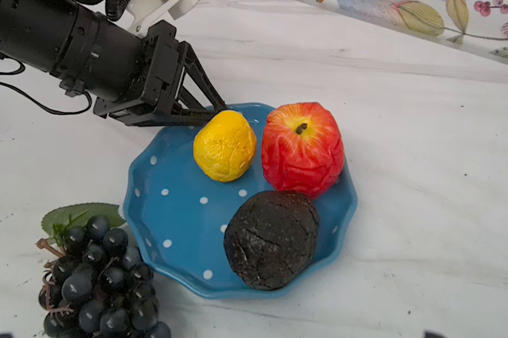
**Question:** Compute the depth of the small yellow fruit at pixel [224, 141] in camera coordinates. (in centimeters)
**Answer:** Close to 33.9cm.

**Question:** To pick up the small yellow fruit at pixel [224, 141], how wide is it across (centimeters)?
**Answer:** Approximately 5.5cm.

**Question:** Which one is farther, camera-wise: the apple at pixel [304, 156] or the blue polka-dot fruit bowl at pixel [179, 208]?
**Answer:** The blue polka-dot fruit bowl lies farther out.

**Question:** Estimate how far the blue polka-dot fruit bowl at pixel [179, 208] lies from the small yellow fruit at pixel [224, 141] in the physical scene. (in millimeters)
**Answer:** The distance is about 70mm.

